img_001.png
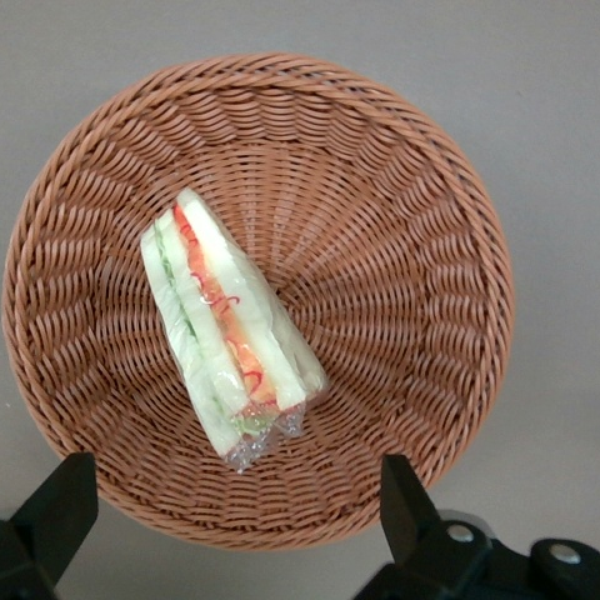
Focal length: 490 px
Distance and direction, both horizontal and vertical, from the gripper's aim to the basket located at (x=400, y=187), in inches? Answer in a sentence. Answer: Centering the claw on the basket located at (x=400, y=187) means moving it 3.4 in to the right and 4.0 in up.
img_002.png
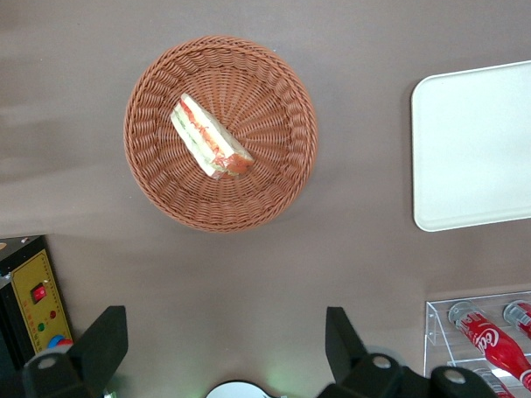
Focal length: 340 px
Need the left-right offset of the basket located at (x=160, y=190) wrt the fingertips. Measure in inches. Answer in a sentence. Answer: With respect to the gripper tips, the lateral displacement of the basket located at (x=160, y=190) is 5.4 in to the left.
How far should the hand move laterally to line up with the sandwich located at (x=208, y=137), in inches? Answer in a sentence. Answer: The left/right gap between the gripper fingers and the sandwich located at (x=208, y=137) measures 1.9 in to the left.
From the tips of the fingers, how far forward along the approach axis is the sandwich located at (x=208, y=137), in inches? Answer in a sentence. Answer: The fingertips would draw even with the sandwich located at (x=208, y=137) after a forward move of 12.5 in.
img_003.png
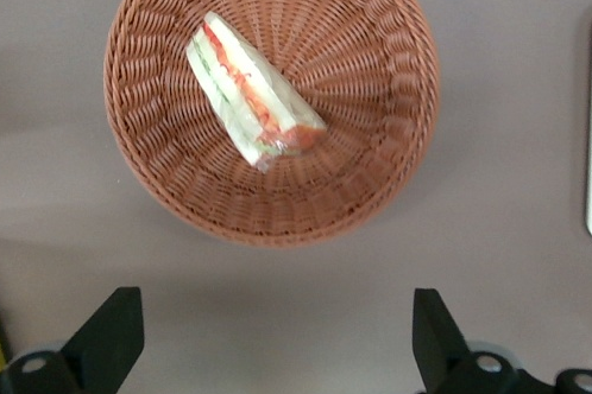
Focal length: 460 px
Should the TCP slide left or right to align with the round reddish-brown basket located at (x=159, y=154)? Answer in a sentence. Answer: Relative to the end effector, the round reddish-brown basket located at (x=159, y=154) falls on the left.
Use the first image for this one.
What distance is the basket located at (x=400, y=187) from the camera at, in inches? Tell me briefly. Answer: The depth of the basket located at (x=400, y=187) is 11.4 in.
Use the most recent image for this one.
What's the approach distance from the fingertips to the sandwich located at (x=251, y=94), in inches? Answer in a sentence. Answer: Along where the gripper points, the separation between its tips and the sandwich located at (x=251, y=94) is 7.9 in.
